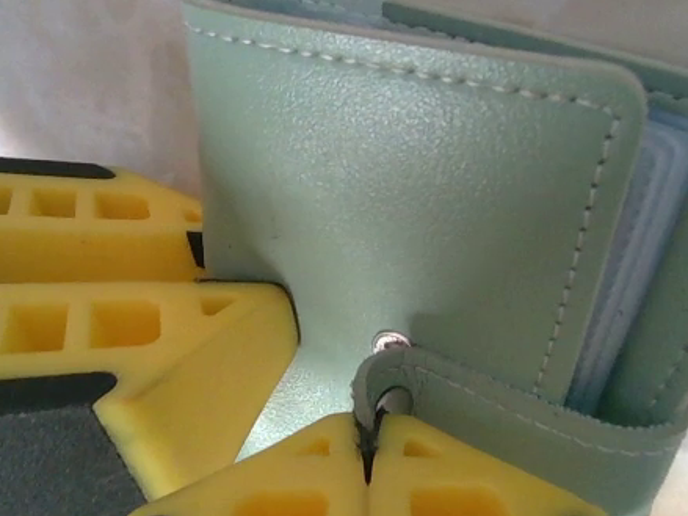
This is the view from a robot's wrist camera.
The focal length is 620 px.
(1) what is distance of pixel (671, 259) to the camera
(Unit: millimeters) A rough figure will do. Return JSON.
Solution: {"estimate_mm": 76}
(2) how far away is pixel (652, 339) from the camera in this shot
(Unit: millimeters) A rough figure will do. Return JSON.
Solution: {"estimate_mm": 81}
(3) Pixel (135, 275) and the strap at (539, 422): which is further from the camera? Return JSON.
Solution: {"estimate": "pixel (135, 275)"}
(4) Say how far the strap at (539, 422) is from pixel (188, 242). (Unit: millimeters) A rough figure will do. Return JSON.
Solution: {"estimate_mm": 70}
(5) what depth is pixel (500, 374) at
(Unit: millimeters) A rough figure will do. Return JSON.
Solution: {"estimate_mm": 90}
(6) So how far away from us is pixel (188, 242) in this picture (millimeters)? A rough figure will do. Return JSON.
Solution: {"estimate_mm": 119}
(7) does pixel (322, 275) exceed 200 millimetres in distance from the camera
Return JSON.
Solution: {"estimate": false}
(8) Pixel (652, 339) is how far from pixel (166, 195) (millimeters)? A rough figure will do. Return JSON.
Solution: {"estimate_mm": 94}
